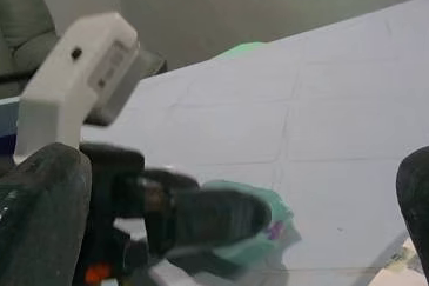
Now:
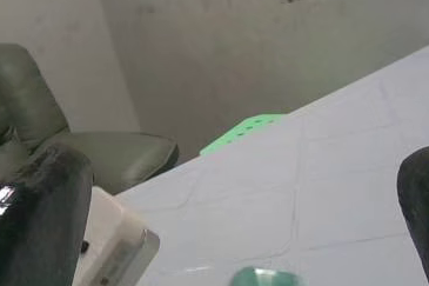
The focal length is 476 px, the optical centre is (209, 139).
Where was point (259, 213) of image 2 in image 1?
[249, 123]
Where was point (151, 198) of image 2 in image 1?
[138, 97]
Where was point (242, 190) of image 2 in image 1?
[234, 100]
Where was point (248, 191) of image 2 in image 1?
[240, 102]
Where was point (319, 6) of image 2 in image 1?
out of view
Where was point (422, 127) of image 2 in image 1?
[424, 64]
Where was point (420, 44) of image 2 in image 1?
out of view
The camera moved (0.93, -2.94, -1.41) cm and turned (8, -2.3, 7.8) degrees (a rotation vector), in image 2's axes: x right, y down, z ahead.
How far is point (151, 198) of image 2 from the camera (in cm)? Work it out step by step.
Match in image 1: (138, 97)
Lens distortion: small
Without the rotation = (138, 97) rotated by (-8, 2.3, -7.8) degrees = (157, 172)
Disparity in y = 172 − 198 = -26 px
Pixels from centre = 172 − 139 = 33 px
Depth = (focal length × move down − pixels from centre × move ahead) ÷ disparity = (476 × (-2.94) − 33 × (-1.41)) ÷ (-26) = (-1399.44 − (-46.53)) ÷ (-26) = -1352.91 ÷ (-26) = 52.0 cm
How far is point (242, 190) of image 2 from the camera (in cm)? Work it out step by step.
Match in image 1: (234, 100)
Lens distortion: small
Without the rotation = (234, 100) rotated by (-8, 2.3, -7.8) degrees = (252, 162)
Disparity in y = 162 − 190 = -28 px
Pixels from centre = 162 − 139 = 23 px
Depth = (focal length × move down − pixels from centre × move ahead) ÷ disparity = (476 × (-2.94) − 23 × (-1.41)) ÷ (-28) = (-1399.44 − (-32.43)) ÷ (-28) = -1367.01 ÷ (-28) = 48.8 cm
